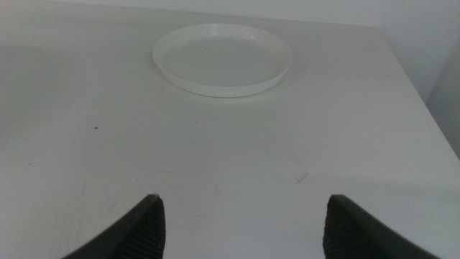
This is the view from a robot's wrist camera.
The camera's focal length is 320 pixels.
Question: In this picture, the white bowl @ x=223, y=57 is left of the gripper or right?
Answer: Going by the photo, left.

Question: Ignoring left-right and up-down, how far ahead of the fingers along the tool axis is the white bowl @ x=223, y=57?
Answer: Approx. 0.369 m.

